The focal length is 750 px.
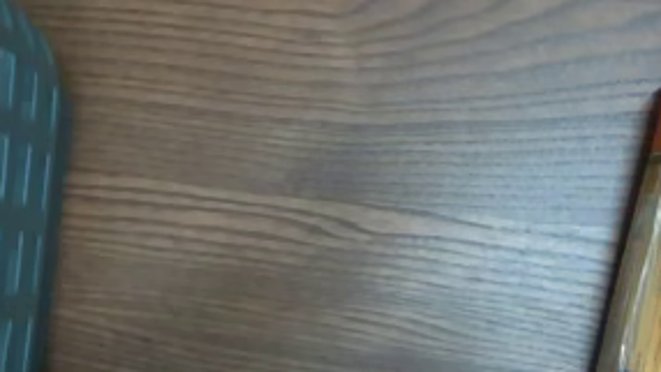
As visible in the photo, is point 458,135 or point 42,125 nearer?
point 42,125

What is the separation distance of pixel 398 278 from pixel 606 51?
0.512 feet

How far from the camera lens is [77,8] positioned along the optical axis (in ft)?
1.319

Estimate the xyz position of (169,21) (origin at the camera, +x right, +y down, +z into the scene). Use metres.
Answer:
(-0.082, -0.085, 0.396)

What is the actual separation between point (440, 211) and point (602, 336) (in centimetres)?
9.8

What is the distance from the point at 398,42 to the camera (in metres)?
0.383

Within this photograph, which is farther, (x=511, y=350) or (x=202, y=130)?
(x=202, y=130)

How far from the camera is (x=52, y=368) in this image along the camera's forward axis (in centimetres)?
37.7

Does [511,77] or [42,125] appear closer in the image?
[42,125]

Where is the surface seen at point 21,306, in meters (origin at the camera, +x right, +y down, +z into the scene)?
(-0.132, 0.052, 0.336)

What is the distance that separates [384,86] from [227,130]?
8.2cm

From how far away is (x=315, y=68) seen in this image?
385 mm

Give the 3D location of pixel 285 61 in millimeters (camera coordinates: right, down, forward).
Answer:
(-22, -64, 387)

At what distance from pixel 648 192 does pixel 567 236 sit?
46mm

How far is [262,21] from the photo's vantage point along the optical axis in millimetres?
391

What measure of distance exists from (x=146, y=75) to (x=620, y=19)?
9.62 inches

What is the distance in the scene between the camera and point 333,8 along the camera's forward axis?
0.389 metres

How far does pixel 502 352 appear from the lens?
0.357 metres

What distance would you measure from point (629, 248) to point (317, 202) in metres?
0.151

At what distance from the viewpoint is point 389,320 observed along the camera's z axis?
364 millimetres

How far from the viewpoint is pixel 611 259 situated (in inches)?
14.07
